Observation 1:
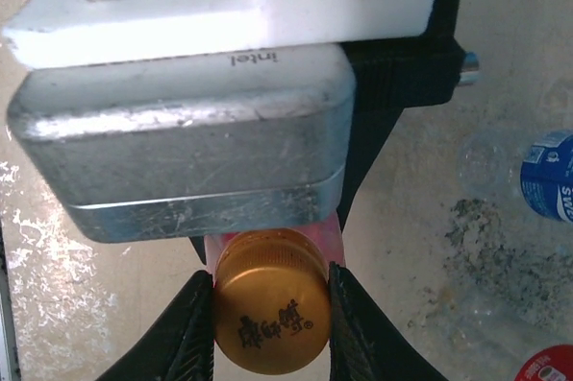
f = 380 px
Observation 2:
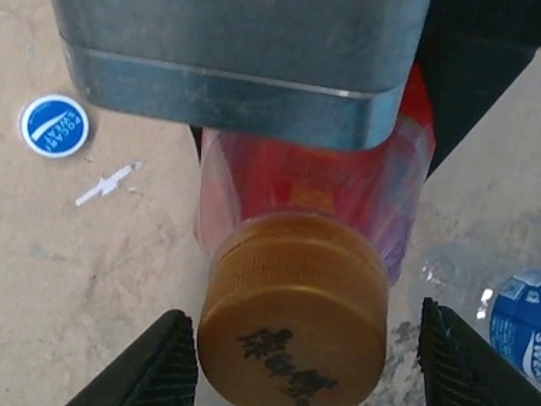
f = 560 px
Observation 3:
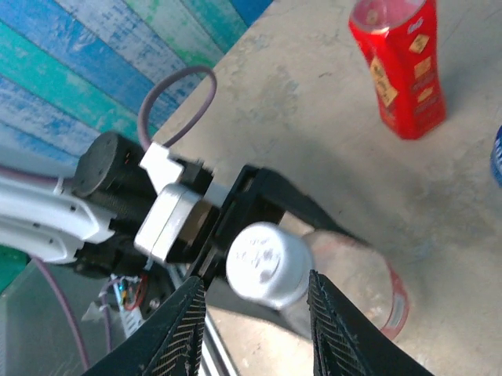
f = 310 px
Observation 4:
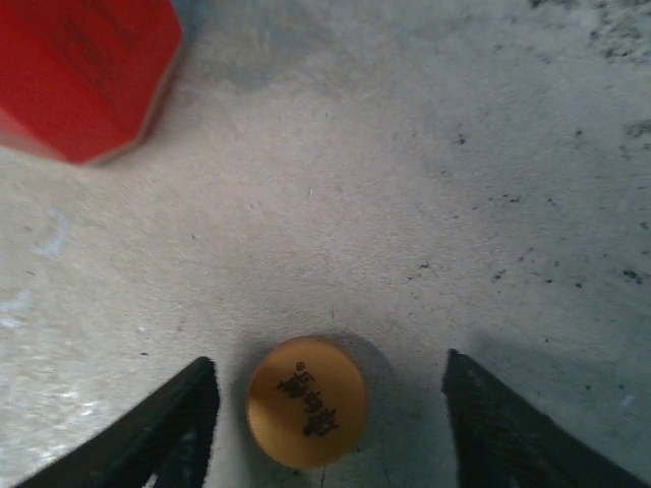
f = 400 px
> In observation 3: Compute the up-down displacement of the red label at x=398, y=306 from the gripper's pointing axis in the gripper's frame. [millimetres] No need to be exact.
82 down
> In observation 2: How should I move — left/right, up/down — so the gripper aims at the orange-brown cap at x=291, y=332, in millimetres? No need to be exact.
2 left / 6 up
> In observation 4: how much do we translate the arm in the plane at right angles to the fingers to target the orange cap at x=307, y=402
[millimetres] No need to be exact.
6 left / 4 down
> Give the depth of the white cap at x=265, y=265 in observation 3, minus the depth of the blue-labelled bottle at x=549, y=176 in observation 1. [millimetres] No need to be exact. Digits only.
-124
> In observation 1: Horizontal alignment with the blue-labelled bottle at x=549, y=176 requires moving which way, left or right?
right
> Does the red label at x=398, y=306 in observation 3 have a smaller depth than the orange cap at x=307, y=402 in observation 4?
nope
